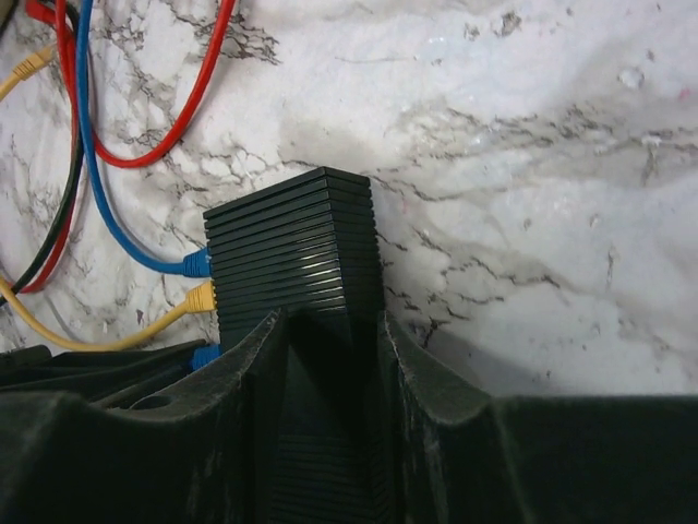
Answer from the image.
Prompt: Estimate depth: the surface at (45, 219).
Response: Around 13.6in.

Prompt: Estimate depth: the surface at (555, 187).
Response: Around 5.0in.

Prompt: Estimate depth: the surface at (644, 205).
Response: Around 4.5in.

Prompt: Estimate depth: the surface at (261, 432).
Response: Around 3.7in.

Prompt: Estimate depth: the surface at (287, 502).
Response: Around 6.0in.

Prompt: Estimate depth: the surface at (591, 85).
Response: Around 4.8in.

